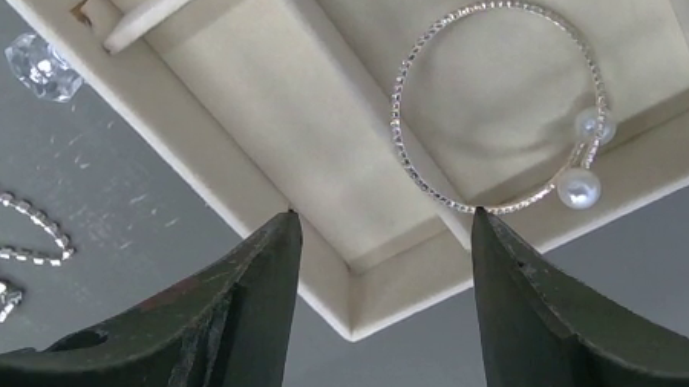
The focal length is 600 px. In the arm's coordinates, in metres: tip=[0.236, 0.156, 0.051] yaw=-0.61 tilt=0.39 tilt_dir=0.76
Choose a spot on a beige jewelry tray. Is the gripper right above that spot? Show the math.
Beige jewelry tray: at (259, 13)
Where the gripper would land: (377, 154)
Error right in the image ≈ -0.031 m
Error up in the image ≈ 0.044 m
Image right, in the arm's axes = (cos(yaw), sin(yaw)) = (cos(-0.61), sin(-0.61)) = (0.820, -0.573)
Image up, in the arm's axes = (-sin(yaw), cos(yaw)) = (0.573, 0.820)
Move = error right * image right + error up * image up = -0.031 * (0.820, -0.573) + 0.044 * (0.573, 0.820) = (0.000, 0.054) m
New position = tip + move = (0.236, 0.156) + (0.000, 0.054) = (0.236, 0.210) m
Distance to move = sqrt(0.000^2 + 0.054^2) = 0.054 m
Lined up (within 0.02 m)? 0.054 >= 0.02, so no
